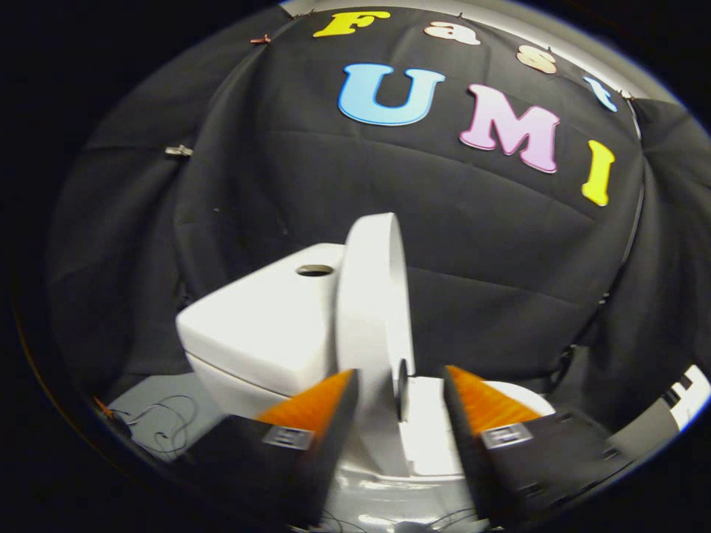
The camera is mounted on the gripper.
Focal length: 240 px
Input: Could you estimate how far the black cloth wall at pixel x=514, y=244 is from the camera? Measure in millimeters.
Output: It's 668 millimeters away.
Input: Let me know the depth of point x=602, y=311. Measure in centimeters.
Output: Roughly 65.1 centimeters from the viewpoint.
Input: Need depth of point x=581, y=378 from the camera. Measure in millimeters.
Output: It's roughly 680 millimeters from the lens.
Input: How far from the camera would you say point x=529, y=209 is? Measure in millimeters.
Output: It's roughly 613 millimeters from the lens.
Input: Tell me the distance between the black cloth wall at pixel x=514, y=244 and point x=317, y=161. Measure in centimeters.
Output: Estimated: 72.2 centimeters.
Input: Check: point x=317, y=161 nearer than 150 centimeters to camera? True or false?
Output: True.
